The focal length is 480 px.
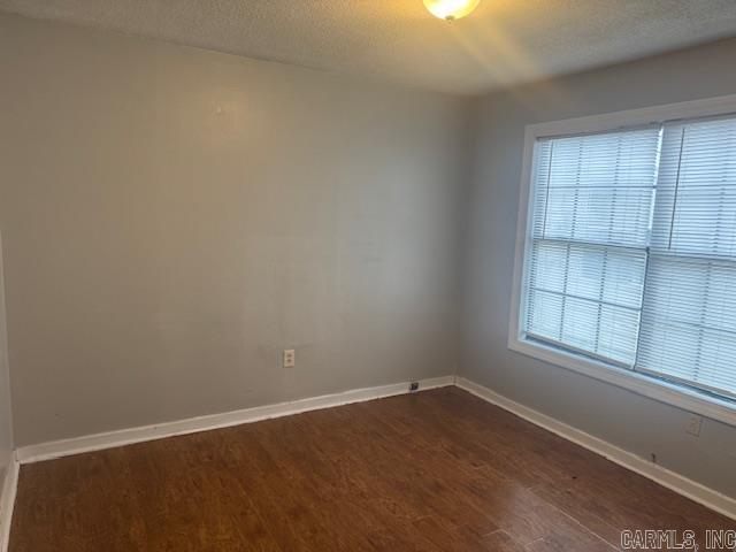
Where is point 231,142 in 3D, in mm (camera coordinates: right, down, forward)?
(-823, -809, 2916)

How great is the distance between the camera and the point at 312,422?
10.5ft

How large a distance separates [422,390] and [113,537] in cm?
238

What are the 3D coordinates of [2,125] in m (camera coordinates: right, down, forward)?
(-1.79, -0.74, 2.37)

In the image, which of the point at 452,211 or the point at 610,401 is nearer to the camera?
the point at 610,401

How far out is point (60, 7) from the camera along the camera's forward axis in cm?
224

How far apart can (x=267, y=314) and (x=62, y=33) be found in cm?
187

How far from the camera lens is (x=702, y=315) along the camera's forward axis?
2.49 meters

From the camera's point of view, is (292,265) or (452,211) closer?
(292,265)

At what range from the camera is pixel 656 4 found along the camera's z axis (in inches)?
77.7

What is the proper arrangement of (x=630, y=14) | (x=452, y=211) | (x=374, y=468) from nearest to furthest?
1. (x=630, y=14)
2. (x=374, y=468)
3. (x=452, y=211)

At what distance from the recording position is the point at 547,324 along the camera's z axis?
10.9 ft

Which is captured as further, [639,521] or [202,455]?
[202,455]

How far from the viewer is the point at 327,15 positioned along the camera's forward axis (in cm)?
221

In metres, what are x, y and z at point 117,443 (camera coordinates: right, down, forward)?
(-1.45, 0.97, 2.80)

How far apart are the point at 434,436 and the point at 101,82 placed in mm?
2805

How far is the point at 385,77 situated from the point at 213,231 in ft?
5.06

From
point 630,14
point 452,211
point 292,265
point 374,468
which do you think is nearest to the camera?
point 630,14

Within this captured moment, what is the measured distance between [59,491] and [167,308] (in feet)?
3.44

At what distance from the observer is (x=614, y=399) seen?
287 centimetres

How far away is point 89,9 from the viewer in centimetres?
226

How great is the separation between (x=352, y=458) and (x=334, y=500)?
42 centimetres

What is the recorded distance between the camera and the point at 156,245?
2789 millimetres
